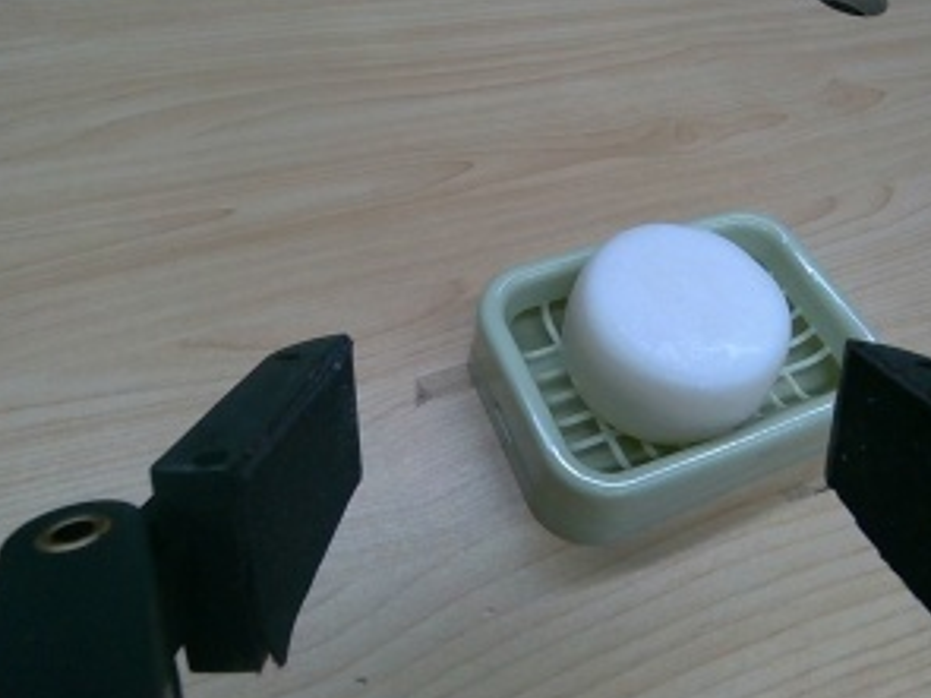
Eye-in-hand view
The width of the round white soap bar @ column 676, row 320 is 6.1 centimeters.
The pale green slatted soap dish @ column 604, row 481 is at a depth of 18.4 centimeters.
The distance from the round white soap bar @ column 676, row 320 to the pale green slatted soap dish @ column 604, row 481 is 4.9 centimeters.
